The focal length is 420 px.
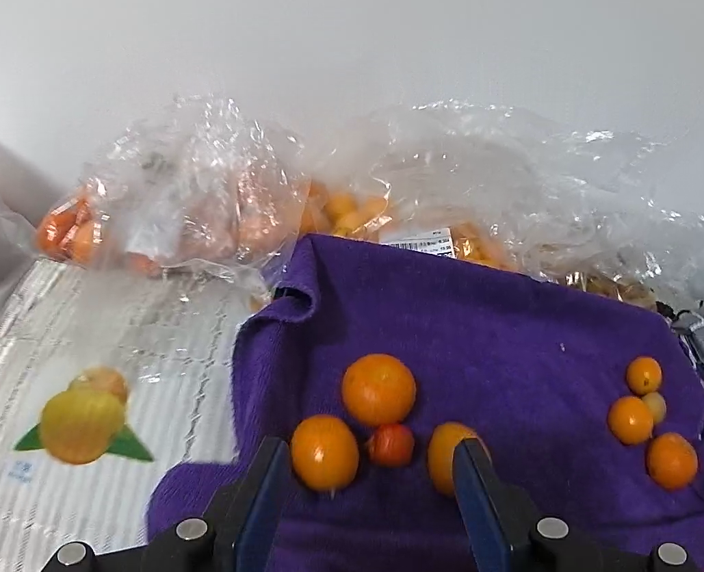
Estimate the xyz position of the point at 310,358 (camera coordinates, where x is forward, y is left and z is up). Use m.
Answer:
(0.248, 0.025, -0.043)

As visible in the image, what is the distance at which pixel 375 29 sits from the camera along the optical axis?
1.027ft

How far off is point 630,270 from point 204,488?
0.357 m

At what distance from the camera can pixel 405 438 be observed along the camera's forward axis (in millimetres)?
197

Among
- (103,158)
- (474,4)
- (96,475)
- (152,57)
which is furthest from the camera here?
(152,57)

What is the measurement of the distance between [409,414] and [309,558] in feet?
0.350

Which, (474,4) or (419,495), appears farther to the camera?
(474,4)

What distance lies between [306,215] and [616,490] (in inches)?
11.32

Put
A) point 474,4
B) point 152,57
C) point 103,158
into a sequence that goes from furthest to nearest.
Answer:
1. point 152,57
2. point 474,4
3. point 103,158

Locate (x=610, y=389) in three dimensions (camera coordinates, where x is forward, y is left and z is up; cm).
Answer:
(27.1, -19.8, -7.4)

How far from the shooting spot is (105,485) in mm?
168

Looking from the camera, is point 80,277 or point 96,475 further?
point 80,277

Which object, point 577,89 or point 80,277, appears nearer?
point 80,277

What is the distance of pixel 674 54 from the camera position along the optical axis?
28.8 cm

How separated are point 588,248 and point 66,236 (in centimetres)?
43.5

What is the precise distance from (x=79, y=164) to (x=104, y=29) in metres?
0.154

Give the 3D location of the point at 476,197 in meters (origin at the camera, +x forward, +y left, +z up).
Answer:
(0.332, -0.101, 0.075)

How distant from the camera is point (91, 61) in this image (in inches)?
12.38

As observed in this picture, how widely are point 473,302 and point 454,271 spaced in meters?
0.028

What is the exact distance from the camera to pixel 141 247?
26.9 centimetres

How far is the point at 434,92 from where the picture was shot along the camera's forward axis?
340 millimetres

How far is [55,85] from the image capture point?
323mm

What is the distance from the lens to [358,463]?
18.4cm
